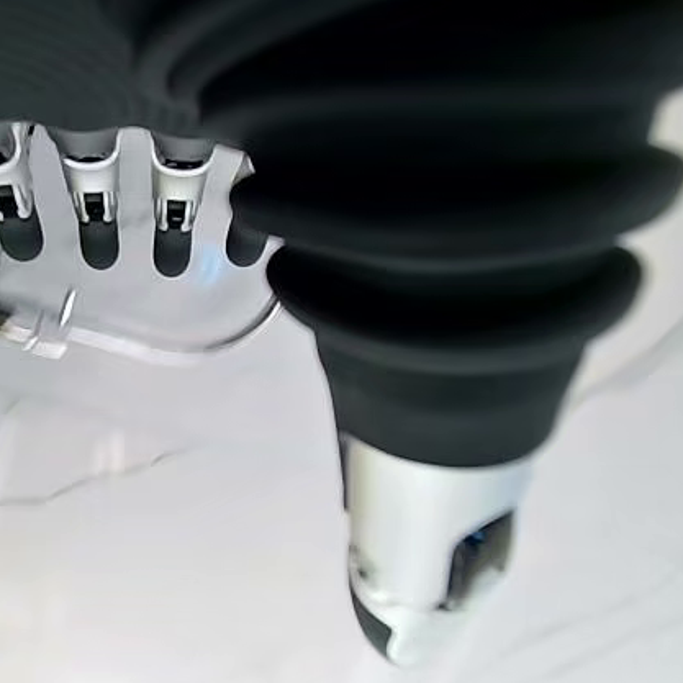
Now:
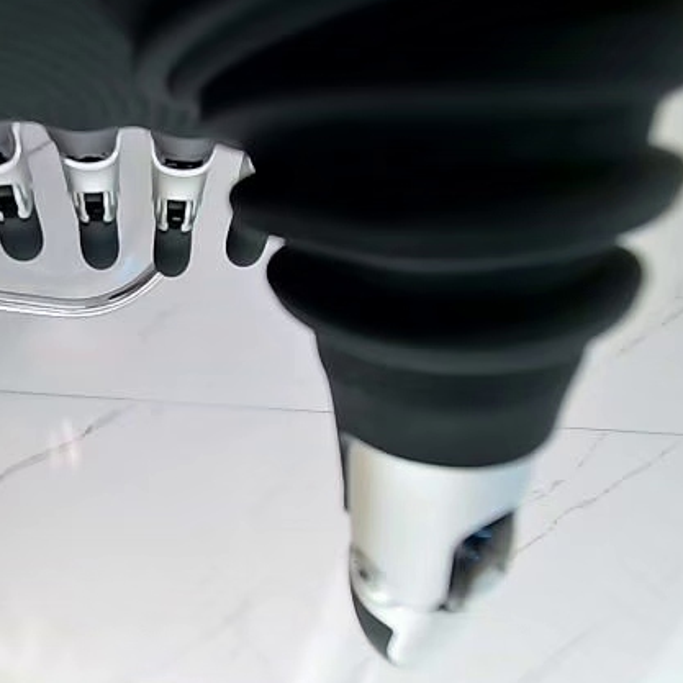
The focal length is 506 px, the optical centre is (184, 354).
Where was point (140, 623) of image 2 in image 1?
[164, 647]
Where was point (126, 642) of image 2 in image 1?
[149, 662]
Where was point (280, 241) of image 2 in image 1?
on the gripper
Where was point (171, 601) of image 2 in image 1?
[197, 633]
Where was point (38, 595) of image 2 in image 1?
[80, 599]
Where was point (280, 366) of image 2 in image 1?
hidden
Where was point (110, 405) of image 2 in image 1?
[176, 440]
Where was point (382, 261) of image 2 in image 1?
on the gripper
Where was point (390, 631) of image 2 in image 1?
on the gripper
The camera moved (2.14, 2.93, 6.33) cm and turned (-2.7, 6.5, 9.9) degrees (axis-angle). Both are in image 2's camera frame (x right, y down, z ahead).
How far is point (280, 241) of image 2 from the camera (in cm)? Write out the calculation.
Match in image 1: it moves with the camera, so can't triangulate
Estimated depth ≈ 6.9 cm
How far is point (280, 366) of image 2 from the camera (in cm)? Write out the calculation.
Match in image 1: hidden, so can't triangulate
Estimated depth ≈ 70.7 cm
